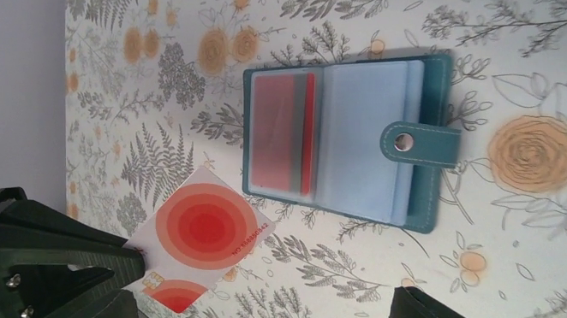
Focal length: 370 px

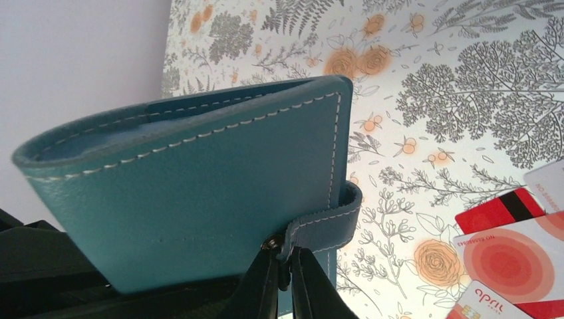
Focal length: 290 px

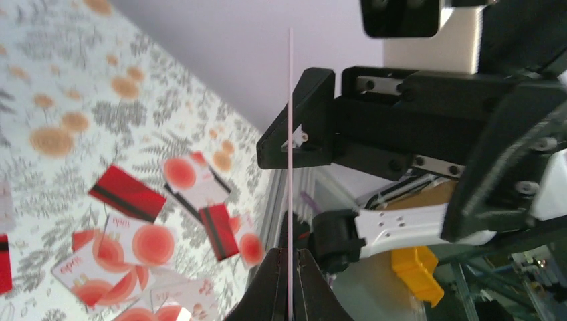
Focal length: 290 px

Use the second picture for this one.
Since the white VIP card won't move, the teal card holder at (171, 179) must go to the right in the image to meet it.
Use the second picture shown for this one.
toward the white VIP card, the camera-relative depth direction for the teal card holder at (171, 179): farther
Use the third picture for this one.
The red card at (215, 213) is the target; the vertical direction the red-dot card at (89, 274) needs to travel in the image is up.
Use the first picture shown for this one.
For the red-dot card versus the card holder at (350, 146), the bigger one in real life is the card holder.
